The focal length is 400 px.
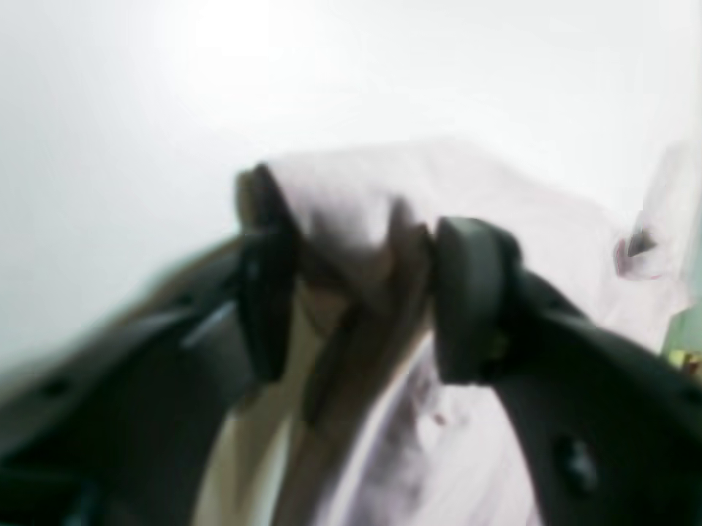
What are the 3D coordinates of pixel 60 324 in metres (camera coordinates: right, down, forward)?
(-0.063, 0.013, 0.088)

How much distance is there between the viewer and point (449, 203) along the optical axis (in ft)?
0.548

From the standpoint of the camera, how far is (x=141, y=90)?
3.71 inches

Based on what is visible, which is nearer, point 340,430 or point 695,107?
point 340,430

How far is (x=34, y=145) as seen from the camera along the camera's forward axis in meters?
0.083

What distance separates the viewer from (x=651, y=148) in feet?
1.251

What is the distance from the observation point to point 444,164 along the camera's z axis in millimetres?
170

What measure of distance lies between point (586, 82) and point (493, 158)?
4.96 inches

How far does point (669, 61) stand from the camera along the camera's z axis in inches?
15.14

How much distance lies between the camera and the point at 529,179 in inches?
8.76

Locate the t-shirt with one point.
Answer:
(449, 198)

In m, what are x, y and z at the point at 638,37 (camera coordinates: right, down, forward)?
(0.237, -0.186, 0.315)

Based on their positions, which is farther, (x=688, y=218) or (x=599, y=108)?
(x=688, y=218)

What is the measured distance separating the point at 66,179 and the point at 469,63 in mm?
160

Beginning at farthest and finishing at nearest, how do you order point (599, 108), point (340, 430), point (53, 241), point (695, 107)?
point (695, 107) → point (599, 108) → point (340, 430) → point (53, 241)

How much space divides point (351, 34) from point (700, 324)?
2.823ft

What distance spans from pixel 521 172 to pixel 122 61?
191mm

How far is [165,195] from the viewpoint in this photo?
0.328 ft
